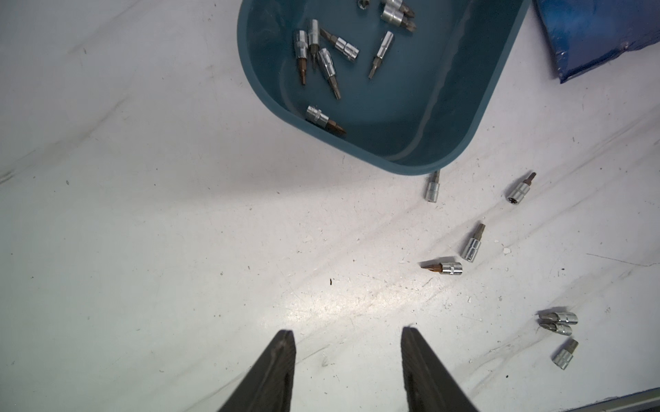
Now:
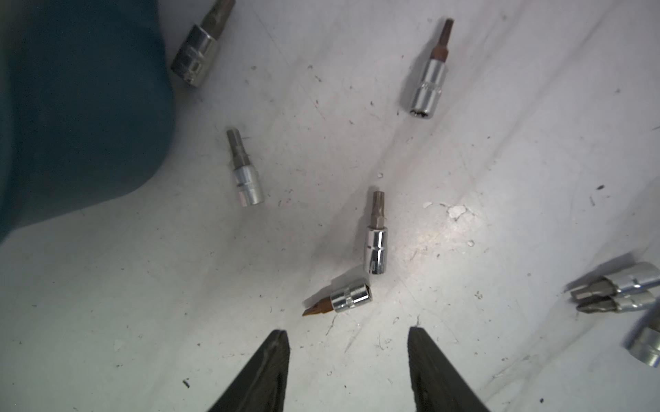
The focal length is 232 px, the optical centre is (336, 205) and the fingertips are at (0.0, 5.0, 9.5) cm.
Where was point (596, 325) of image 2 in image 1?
[544, 339]
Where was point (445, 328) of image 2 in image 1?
[479, 309]
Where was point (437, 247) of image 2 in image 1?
[492, 264]
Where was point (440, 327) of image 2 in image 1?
[477, 308]
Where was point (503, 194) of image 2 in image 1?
[527, 252]
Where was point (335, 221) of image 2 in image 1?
[456, 228]
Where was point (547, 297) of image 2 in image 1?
[528, 314]
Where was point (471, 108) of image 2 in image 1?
[528, 209]
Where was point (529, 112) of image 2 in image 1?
[547, 222]
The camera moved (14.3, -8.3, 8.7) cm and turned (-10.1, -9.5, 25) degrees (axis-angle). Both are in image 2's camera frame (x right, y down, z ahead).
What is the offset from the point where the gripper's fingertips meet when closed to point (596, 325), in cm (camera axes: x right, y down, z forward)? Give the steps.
Match in image 1: (544, 339)
Lens distortion: small
Without the rotation = (544, 339) rotated by (10.1, 9.5, -25) degrees = (648, 191)
Disparity in y = 191 - 325 = -134 px
Pixels from centre = 191 - 205 = -14 px
Depth = (focal length * move down - pixels from centre * move ahead) / disparity = (232 * (-8.3) - (-14) * 8.7) / (-134) = (-1925.6 - (-121.8)) / (-134) = -1803.8 / (-134) = 13.5 cm
Right of the camera ~ 15.2 cm
Down from the camera ~ 6.6 cm
Offset = (right, down, depth) - fingertips = (15.2, 6.6, 13.5) - (0.0, 5.0, 9.5) = (15.2, 1.6, 4.0) cm
Would the fingertips close on that exact spot? no
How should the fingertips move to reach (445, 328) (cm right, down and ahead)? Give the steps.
Match in image 1: (479, 309)
Lens distortion: small
Without the rotation = (479, 309) rotated by (10.1, 9.5, -25) degrees = (557, 191)
Disparity in y = 191 - 328 = -137 px
Pixels from centre = 191 - 205 = -14 px
Depth = (focal length * move down - pixels from centre * move ahead) / disparity = (232 * (-8.3) - (-14) * 8.7) / (-137) = (-1925.6 - (-121.8)) / (-137) = -1803.8 / (-137) = 13.2 cm
Right of the camera ~ 6.2 cm
Down from the camera ~ 6.6 cm
Offset = (right, down, depth) - fingertips = (6.2, 6.6, 13.2) - (0.0, 5.0, 9.5) = (6.2, 1.6, 3.7) cm
Would the fingertips close on that exact spot? no
